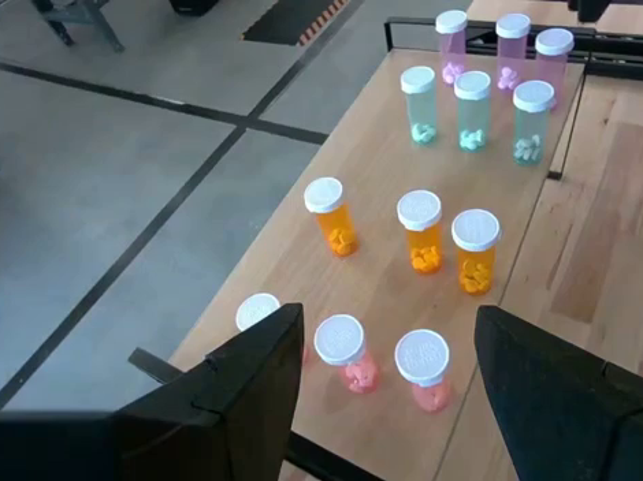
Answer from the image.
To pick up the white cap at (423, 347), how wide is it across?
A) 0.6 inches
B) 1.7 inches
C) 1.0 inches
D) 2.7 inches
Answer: C) 1.0 inches
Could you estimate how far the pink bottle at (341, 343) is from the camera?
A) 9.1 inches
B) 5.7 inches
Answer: A) 9.1 inches
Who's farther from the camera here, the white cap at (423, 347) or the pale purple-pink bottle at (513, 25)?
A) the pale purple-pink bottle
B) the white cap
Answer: A) the pale purple-pink bottle
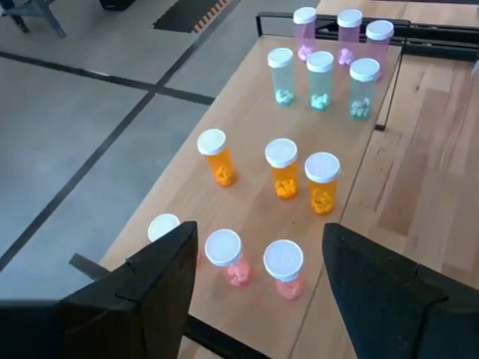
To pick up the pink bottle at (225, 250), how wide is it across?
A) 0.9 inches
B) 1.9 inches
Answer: A) 0.9 inches
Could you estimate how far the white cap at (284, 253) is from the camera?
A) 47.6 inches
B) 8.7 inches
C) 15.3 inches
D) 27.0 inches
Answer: B) 8.7 inches
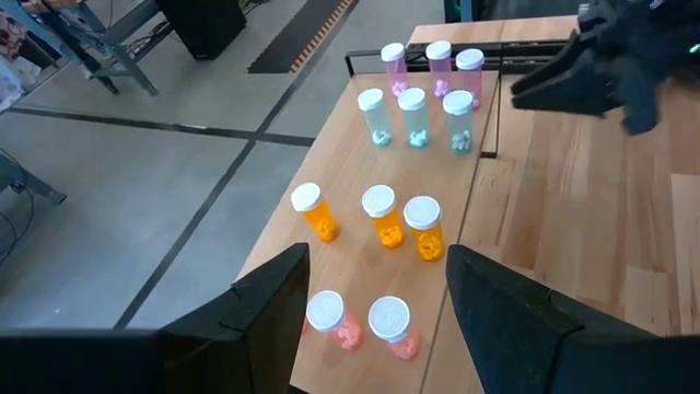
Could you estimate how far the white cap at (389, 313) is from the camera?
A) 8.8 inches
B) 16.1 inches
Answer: A) 8.8 inches
